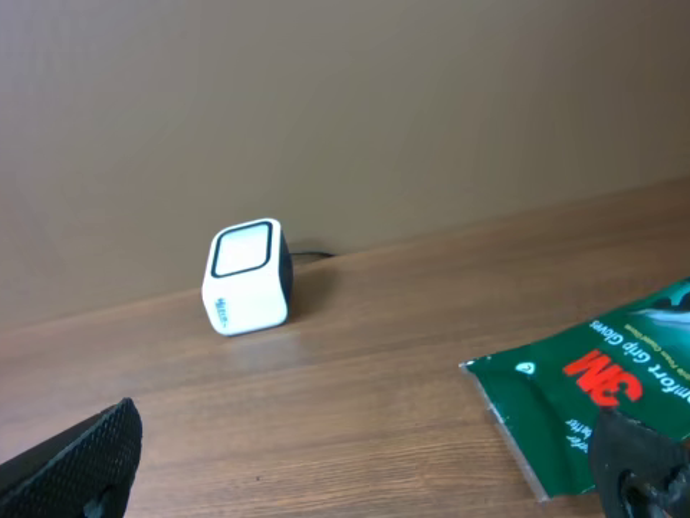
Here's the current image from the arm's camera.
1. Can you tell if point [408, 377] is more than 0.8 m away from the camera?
No
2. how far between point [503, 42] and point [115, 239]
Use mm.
About 558 mm
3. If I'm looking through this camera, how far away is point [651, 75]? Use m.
About 0.518 m
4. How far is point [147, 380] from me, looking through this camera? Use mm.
About 497 mm
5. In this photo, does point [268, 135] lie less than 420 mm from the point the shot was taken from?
No
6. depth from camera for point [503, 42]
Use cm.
About 51.4 cm
